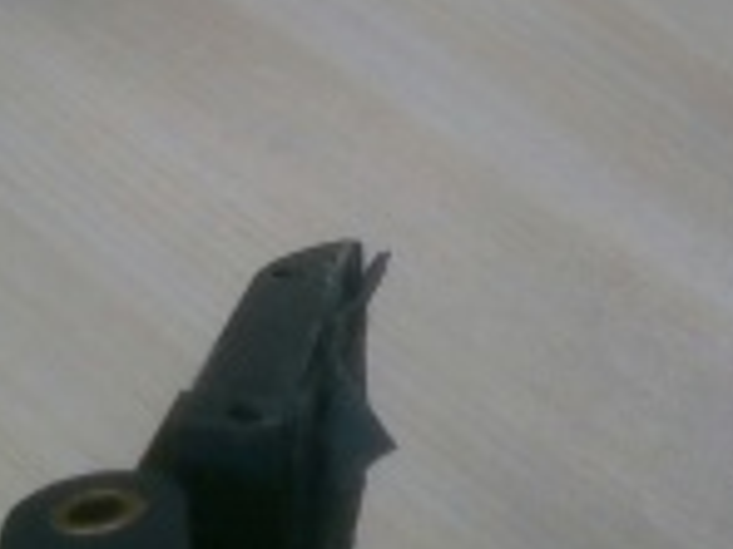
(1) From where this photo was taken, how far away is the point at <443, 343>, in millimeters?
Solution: ~165 mm.
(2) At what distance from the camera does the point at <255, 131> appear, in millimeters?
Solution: ~186 mm.
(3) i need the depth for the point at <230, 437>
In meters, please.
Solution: ~0.074 m.
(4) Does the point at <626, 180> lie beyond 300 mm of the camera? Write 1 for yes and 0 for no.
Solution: 0
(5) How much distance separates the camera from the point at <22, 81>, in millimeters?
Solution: ~200 mm.
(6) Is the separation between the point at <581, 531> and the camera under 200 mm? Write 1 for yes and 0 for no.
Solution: 1
